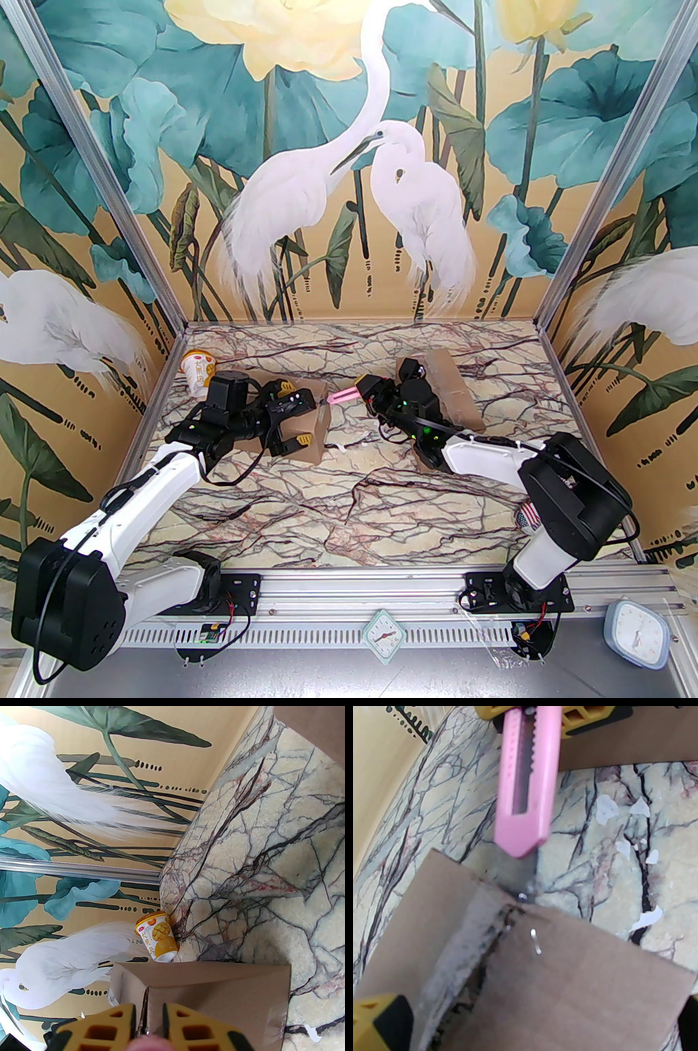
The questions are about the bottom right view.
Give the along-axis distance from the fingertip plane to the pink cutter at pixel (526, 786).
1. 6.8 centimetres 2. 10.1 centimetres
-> 1. 6.8 centimetres
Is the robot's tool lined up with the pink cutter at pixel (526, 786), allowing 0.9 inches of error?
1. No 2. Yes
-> 1. No
